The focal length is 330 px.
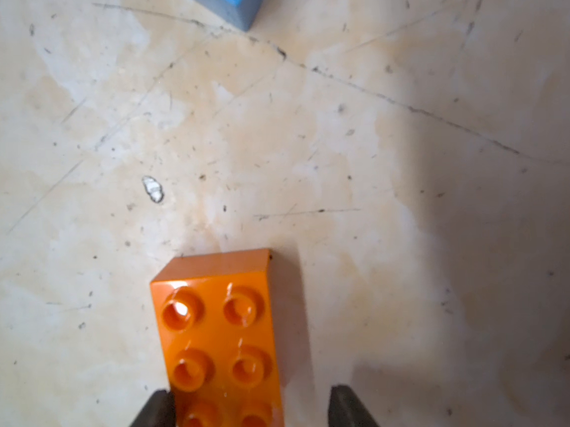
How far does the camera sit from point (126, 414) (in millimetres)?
115

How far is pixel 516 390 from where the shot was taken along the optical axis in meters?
0.115

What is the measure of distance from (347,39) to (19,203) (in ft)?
0.369

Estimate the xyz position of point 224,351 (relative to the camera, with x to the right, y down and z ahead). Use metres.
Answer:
(-0.017, 0.035, 0.088)

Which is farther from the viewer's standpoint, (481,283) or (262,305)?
(481,283)

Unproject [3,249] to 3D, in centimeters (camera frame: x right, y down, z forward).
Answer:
(-9.7, 1.2, 10.4)

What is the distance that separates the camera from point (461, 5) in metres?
0.096

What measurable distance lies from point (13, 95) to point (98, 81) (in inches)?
1.11

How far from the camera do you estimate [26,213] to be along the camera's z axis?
0.102 meters

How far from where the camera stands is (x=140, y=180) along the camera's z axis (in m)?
0.101

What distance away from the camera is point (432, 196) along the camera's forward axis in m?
0.104

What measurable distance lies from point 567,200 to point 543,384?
0.055 meters

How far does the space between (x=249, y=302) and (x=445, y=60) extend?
80mm

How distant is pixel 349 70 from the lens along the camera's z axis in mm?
97

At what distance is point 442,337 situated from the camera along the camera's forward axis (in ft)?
0.366

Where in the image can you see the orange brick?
[221,344]
